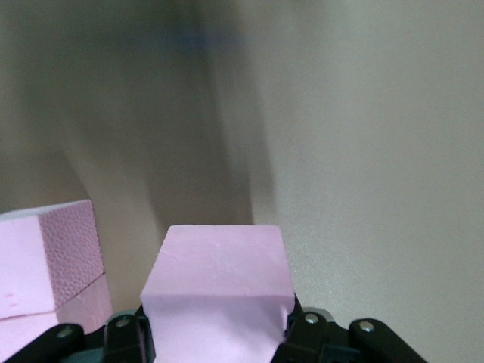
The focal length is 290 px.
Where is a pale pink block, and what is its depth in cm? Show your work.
Location: (217, 295)
Opposite edges: (141, 294), (293, 294)
Apparent size = 293 − 141 = 152 px
Physical size ≈ 6.1 cm
Depth = focal length × physical size / apparent size = 290 × 6.1 / 152 = 11.6 cm
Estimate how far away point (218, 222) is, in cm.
23.3
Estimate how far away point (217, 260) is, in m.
0.139
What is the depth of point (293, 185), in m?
0.231
